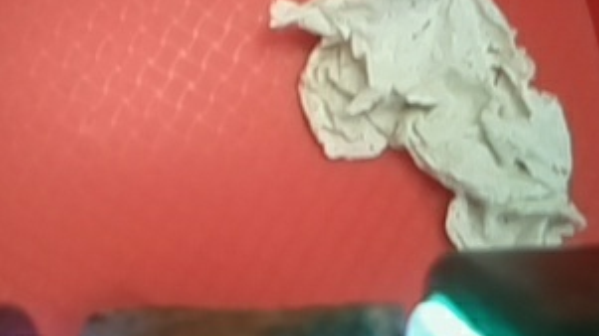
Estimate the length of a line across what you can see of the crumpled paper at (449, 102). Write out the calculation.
Physical size ≈ 6.2 cm
Opposite edges: (358, 158), (526, 55)
Size in pixels = √((526 - 358)² + (158 - 55)²) = 197 px
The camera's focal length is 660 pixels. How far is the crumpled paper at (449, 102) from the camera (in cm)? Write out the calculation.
Depth = focal length · physical size / size in pixels = 660 · 6.2 / 197 = 20.8 cm
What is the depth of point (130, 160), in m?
0.220
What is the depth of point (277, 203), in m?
0.223
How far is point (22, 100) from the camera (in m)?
0.219
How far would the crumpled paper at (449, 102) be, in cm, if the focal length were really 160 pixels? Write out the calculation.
Depth = focal length · physical size / size in pixels = 160 · 6.2 / 197 = 5.0 cm
